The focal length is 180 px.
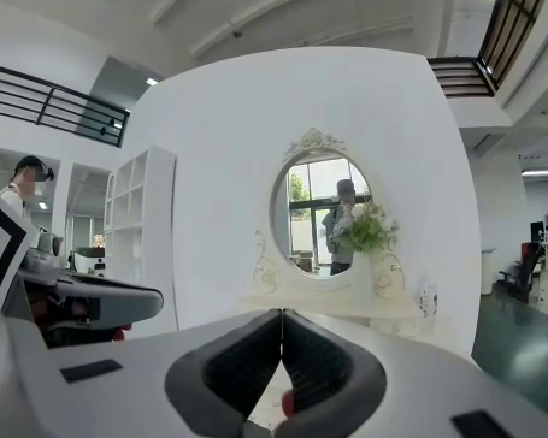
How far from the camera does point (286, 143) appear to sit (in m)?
0.855

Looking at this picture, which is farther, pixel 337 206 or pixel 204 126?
pixel 204 126

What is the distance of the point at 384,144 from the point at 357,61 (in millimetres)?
526

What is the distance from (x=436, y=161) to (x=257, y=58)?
129.8 cm

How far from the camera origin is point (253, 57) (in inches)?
42.24

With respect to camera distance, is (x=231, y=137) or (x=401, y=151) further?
(x=231, y=137)

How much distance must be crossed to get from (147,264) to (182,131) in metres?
1.052

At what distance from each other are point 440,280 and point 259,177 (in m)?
0.916

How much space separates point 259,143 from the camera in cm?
93.0

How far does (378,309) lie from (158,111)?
246.2 cm

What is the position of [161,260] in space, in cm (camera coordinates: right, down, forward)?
(-83.5, 30.5, 123.1)

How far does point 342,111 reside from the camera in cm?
74.1

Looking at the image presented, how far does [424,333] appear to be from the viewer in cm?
44.7

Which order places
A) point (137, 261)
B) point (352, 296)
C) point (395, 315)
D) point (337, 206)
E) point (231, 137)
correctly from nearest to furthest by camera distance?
point (395, 315) < point (352, 296) < point (337, 206) < point (231, 137) < point (137, 261)

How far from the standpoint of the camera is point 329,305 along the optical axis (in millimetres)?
672

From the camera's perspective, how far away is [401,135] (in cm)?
62.4

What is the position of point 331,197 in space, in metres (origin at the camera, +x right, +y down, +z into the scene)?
(0.246, -0.090, 0.749)

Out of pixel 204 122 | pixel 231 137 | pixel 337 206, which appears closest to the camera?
pixel 337 206

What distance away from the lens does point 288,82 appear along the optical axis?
89.4 centimetres

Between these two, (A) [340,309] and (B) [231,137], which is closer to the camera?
(A) [340,309]

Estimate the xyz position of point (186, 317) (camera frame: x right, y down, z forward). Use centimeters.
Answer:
(-60.6, 66.5, 109.6)

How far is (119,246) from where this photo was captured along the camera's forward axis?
147.2 centimetres

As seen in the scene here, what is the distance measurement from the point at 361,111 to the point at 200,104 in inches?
47.31
